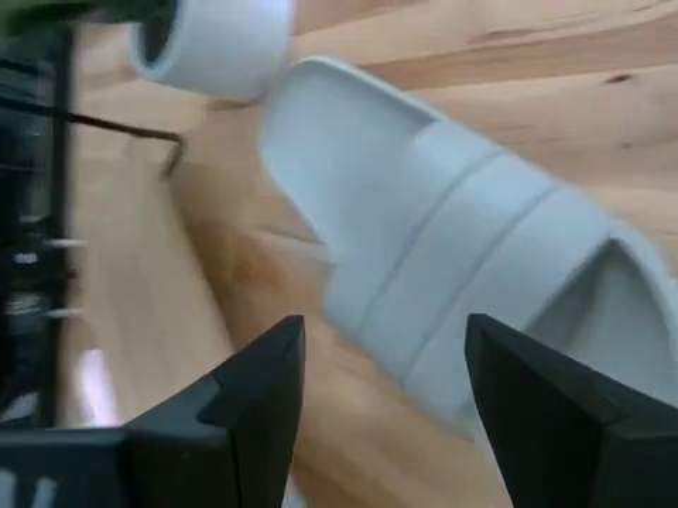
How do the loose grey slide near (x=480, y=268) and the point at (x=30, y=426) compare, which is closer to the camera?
the loose grey slide near (x=480, y=268)
